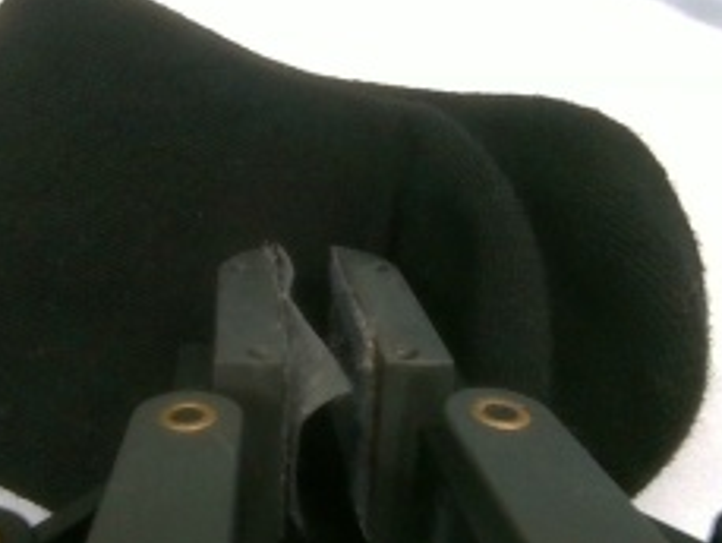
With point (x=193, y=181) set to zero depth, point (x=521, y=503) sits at -43 mm.
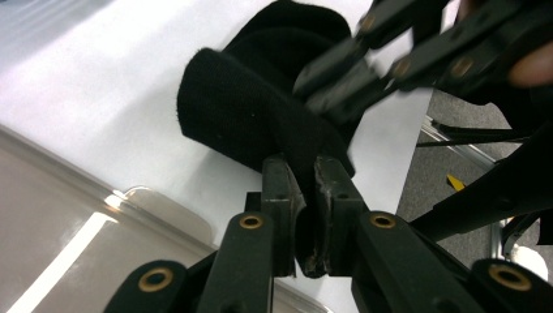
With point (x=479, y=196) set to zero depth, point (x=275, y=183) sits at -278 mm.
